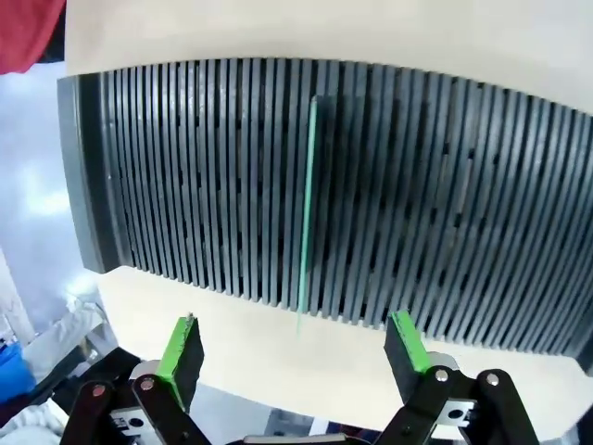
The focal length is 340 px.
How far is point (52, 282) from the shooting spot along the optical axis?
2.051 m

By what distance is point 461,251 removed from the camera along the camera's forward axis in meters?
0.198

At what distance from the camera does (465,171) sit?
179mm

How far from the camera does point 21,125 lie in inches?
61.29

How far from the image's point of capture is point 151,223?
25.9 cm

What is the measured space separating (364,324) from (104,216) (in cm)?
23.6

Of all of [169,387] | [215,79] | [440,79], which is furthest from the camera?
[215,79]

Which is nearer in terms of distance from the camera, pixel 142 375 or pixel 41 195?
pixel 142 375

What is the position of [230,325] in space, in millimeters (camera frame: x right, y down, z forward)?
(-62, 93, 303)

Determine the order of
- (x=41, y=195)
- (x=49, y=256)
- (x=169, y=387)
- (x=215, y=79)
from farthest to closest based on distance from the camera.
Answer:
(x=49, y=256)
(x=41, y=195)
(x=215, y=79)
(x=169, y=387)

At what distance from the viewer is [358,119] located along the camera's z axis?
0.610ft

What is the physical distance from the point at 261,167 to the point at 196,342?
125 millimetres

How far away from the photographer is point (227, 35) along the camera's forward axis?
0.206 m

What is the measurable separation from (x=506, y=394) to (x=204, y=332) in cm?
29.2

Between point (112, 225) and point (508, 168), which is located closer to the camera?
point (508, 168)

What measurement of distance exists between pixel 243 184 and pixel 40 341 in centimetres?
213.6

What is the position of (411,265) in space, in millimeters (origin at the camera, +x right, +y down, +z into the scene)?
(76, 25, 210)

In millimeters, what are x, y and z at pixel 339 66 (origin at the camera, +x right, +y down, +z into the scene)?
(25, -94, 180)

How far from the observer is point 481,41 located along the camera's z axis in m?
0.163

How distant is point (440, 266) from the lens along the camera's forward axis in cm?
20.4

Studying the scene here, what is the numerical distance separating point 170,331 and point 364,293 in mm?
225

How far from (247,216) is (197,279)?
0.261ft

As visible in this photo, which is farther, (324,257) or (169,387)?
(324,257)
